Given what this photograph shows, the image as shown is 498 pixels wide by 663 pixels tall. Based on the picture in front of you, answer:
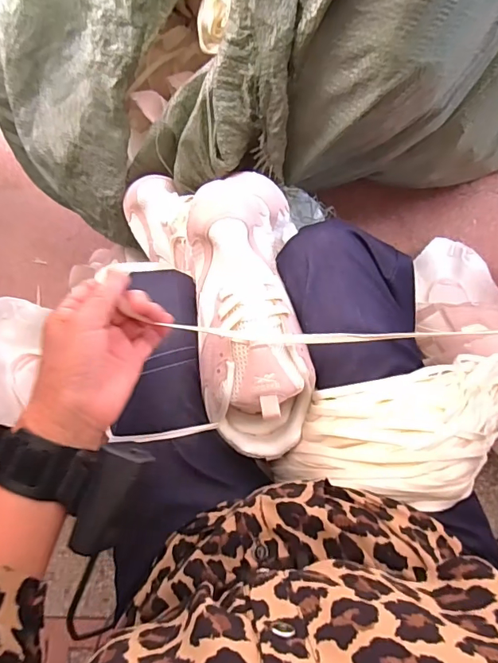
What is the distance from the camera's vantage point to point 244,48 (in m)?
0.47

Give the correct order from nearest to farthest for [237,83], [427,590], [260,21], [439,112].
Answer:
[427,590] → [260,21] → [237,83] → [439,112]

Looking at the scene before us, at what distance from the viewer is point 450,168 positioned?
70.0cm

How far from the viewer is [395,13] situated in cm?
41.4

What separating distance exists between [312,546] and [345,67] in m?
0.44

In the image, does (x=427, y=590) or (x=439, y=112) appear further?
(x=439, y=112)

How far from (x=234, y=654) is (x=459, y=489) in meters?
0.28

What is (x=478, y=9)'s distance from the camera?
43.5 cm

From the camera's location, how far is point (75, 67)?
2.156ft

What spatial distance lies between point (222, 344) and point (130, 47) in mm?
383

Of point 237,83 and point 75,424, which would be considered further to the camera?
point 237,83

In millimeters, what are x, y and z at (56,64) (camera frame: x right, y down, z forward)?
(-273, -379, 656)

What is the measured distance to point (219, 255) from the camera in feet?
1.40

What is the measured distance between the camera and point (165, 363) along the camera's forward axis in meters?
0.44

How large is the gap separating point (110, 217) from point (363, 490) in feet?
1.66

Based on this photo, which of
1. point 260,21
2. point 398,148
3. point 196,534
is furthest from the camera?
point 398,148

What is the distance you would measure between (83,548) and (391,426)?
0.26 m

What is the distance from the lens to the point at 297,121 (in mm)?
532

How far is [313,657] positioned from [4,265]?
0.98 m

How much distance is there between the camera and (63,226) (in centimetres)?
94.2

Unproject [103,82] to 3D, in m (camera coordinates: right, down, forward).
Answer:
(-0.176, -0.301, 0.558)

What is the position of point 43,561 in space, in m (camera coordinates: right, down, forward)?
(-0.128, 0.144, 0.288)

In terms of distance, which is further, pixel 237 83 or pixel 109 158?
pixel 109 158
